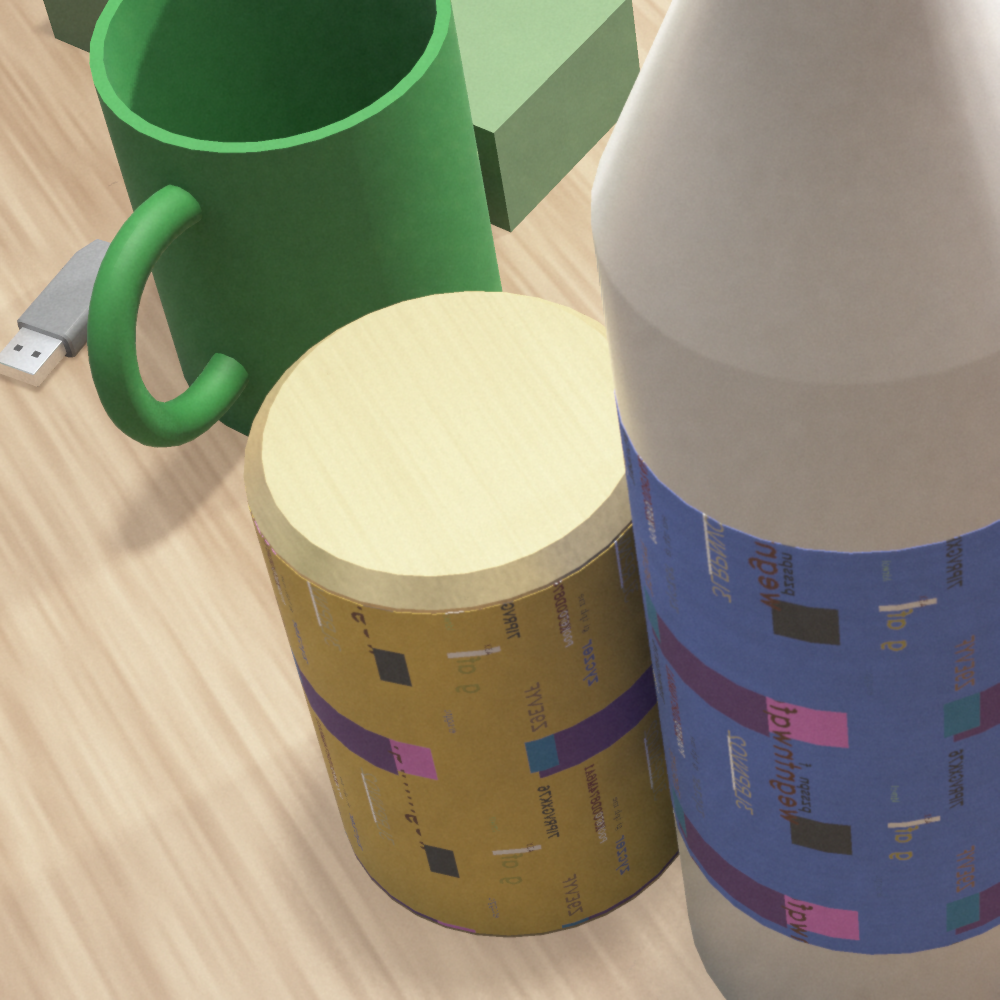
more remote of the surface at column 636, row 582 and the mug at column 276, row 204 = mug at column 276, row 204
range to the surface at column 419, row 911 (inches) = 21.6
3D distance between the can at column 469, row 608 and the plug at column 54, row 319 (inches) = 9.1
the can at column 469, row 608 depth from viewpoint (inches) = 18.4
